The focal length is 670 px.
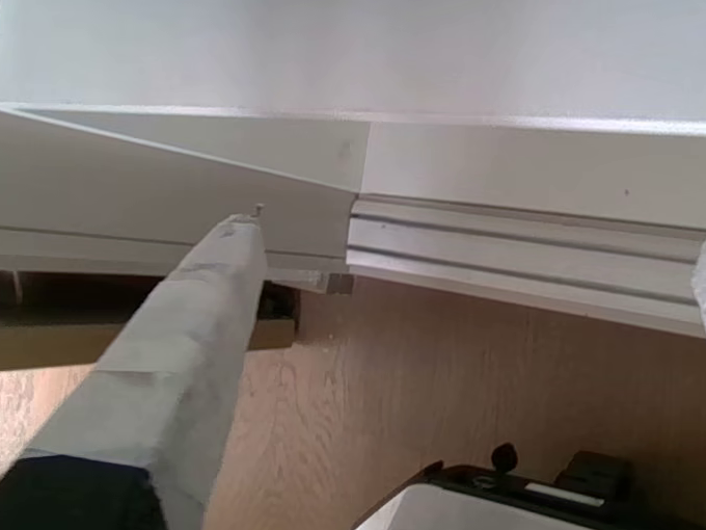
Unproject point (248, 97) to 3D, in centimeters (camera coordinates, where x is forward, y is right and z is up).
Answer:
(35.6, -5.3, 8.7)

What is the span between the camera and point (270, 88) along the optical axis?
346mm

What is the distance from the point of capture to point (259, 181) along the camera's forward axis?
2.480ft

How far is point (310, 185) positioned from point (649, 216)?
0.39 m

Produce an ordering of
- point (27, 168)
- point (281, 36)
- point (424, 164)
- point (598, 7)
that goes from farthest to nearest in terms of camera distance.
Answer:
point (424, 164)
point (27, 168)
point (281, 36)
point (598, 7)

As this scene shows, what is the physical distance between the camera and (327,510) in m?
1.05

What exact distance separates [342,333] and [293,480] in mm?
270

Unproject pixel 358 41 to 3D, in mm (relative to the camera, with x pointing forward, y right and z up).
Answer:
(310, 3, 102)

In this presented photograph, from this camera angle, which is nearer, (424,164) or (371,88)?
(371,88)

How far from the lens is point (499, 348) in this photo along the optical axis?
0.85 m

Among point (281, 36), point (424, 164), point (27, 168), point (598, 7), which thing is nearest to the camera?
point (598, 7)

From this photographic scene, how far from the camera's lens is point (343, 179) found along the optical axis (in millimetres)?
869

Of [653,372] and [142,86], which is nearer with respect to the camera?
[142,86]

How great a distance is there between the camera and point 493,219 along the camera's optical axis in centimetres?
80.1

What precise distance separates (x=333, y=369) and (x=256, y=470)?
256mm

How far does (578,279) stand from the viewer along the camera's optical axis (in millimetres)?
740

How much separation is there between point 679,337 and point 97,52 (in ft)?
2.07

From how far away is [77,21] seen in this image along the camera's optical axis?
1.458 ft

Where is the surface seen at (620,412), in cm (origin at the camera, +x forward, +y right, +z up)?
(76.0, 31.5, -17.4)

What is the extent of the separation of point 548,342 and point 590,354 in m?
0.05

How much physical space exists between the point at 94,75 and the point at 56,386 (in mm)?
1203

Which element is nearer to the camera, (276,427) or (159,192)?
(159,192)

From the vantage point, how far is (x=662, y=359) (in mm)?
728
